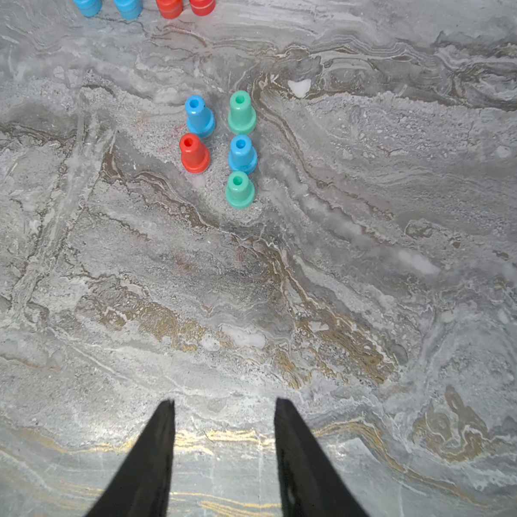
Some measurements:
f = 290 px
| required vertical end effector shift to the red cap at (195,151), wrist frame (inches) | 2.0 up |
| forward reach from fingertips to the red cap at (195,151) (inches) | 7.5 |
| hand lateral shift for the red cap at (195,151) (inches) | 1.2 to the left |
